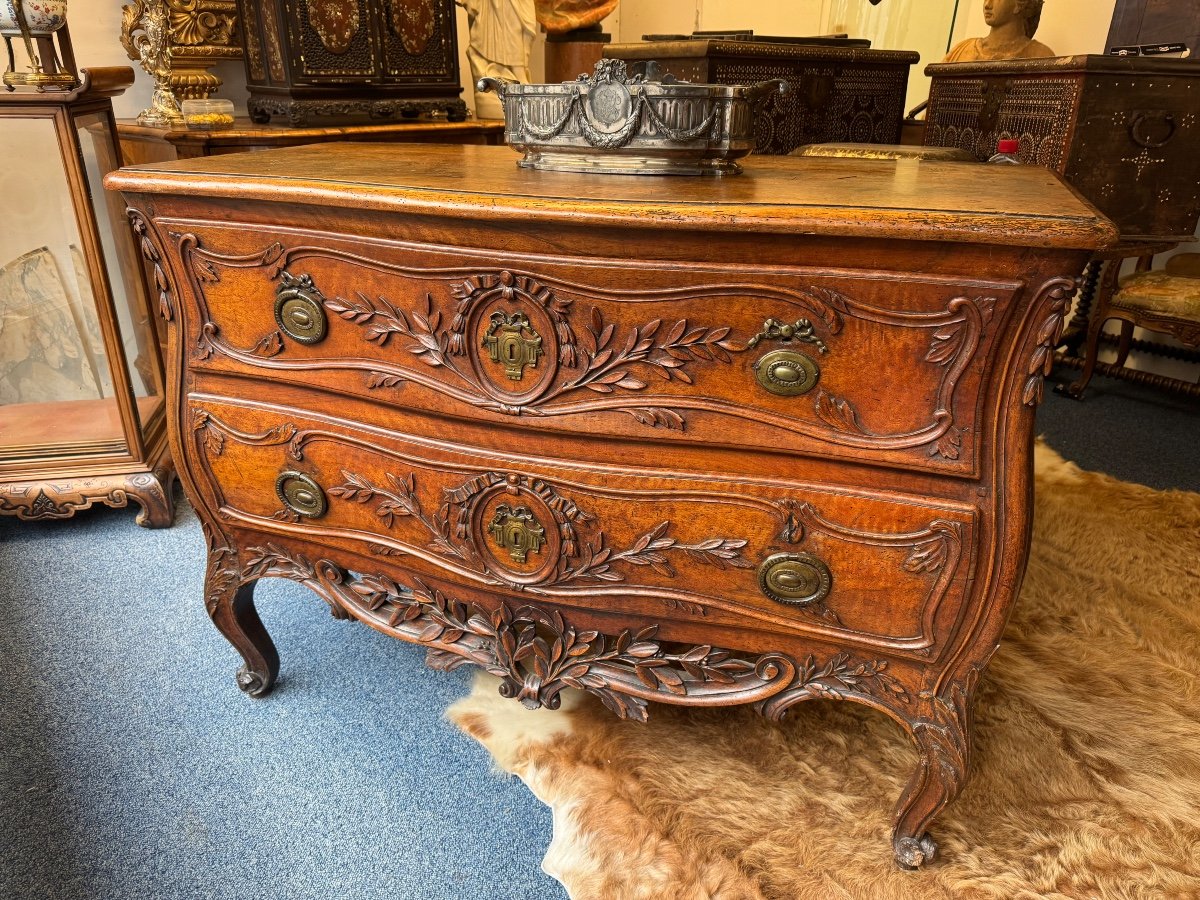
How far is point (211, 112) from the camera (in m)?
2.438
